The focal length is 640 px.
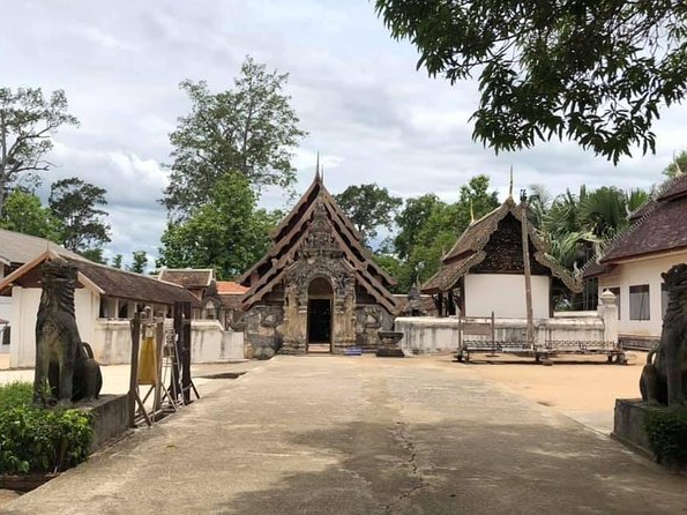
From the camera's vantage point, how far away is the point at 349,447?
7.27 metres

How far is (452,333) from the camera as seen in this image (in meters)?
24.3

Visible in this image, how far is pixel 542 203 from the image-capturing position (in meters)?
41.6

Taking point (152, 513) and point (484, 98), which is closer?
point (152, 513)

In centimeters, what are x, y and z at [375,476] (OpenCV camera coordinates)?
(30, 203, 592)

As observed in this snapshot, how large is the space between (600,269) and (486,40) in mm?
27284

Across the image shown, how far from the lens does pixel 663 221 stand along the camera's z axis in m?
27.0

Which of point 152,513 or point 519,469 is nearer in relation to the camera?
point 152,513

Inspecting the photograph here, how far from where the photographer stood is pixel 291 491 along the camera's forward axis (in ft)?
17.7

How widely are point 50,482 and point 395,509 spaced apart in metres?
3.16

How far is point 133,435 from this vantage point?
7945 mm

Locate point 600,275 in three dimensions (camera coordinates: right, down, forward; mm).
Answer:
(12805, 890, 31519)

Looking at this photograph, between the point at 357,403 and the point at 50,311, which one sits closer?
the point at 50,311

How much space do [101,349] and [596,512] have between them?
1951 cm

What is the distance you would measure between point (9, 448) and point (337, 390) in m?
7.35

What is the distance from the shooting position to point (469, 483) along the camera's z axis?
18.8 ft

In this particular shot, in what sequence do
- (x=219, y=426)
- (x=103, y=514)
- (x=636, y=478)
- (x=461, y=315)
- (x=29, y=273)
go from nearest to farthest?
1. (x=103, y=514)
2. (x=636, y=478)
3. (x=219, y=426)
4. (x=29, y=273)
5. (x=461, y=315)

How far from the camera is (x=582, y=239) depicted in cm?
3565

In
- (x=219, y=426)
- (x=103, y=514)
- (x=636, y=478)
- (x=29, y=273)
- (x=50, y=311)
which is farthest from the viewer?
(x=29, y=273)

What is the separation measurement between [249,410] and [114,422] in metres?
2.58

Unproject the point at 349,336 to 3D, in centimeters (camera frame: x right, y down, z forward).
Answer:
(23, 316, 2545)

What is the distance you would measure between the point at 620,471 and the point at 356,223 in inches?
2240

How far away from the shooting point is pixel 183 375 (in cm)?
1114
